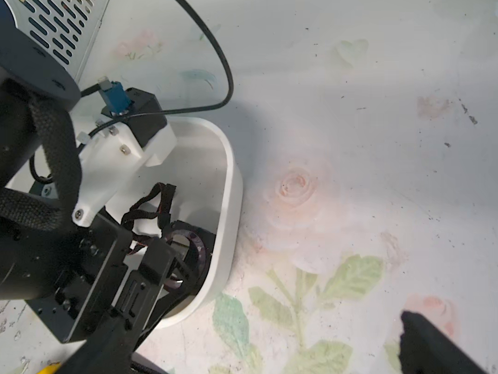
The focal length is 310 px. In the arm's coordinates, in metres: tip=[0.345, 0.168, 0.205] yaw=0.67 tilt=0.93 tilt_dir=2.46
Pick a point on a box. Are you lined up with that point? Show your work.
Box: at (233, 189)
Spot straight below the gripper: (322, 315)
Gap right in the picture: about -0.063 m
Gap up in the picture: about 0.091 m
Picture right, in the arm's axes = (cos(yaw), sin(yaw)) = (cos(0.67), sin(0.67)) = (0.784, 0.621)
Picture up, in the arm's axes = (-sin(yaw), cos(yaw)) = (-0.621, 0.784)
Move = gap right * picture right + gap up * picture up = -0.063 * (0.784, 0.621) + 0.091 * (-0.621, 0.784) = (-0.106, 0.032) m
Target = tip + move = (0.345, 0.168) + (-0.106, 0.032) = (0.239, 0.200) m
Length of the move = sqrt((-0.106)^2 + 0.032^2) = 0.111 m
Lined up (within 0.02 m)? 0.111 >= 0.02, so no
